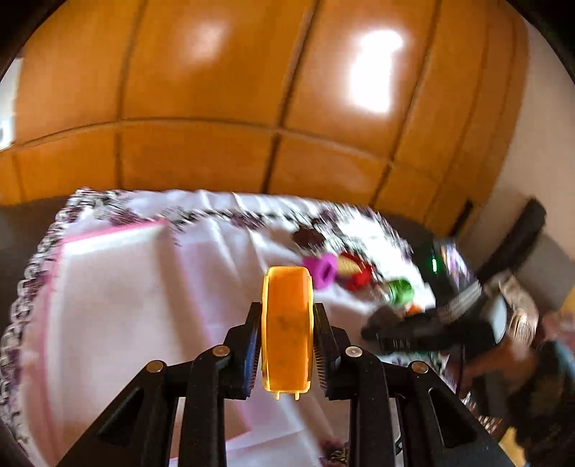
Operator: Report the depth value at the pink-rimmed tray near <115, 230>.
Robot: Around 25.4 centimeters.
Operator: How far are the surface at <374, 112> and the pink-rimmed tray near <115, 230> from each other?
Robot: Around 66.0 centimeters.
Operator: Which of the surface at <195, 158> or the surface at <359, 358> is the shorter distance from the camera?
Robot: The surface at <359, 358>.
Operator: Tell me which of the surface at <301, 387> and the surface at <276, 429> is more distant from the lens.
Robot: The surface at <276, 429>.
